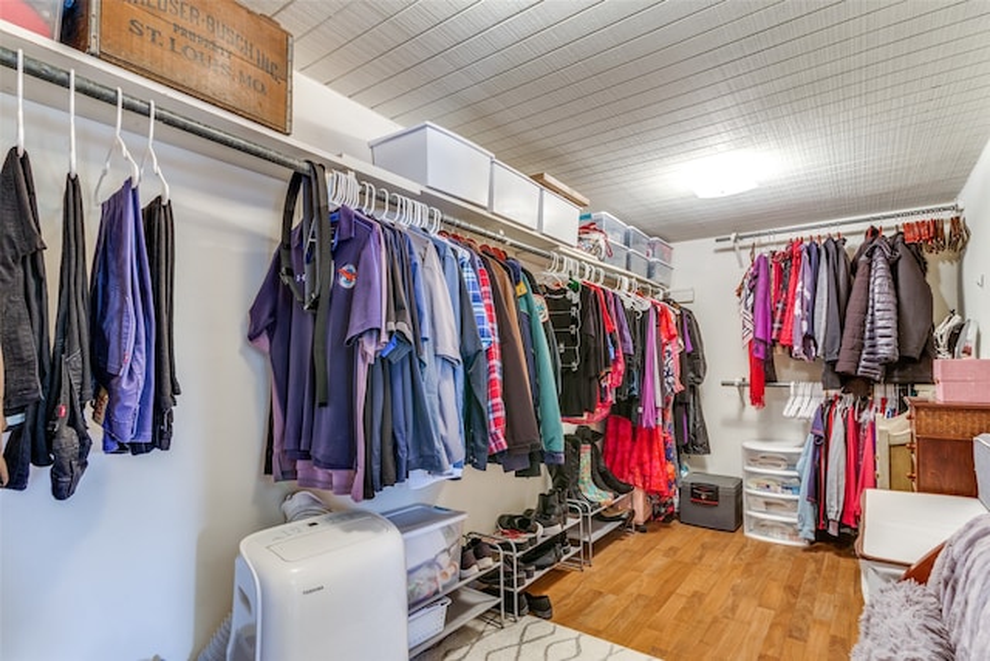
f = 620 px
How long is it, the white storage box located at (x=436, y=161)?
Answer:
0.4 meters.
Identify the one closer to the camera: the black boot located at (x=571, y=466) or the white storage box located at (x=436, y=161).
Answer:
The white storage box.
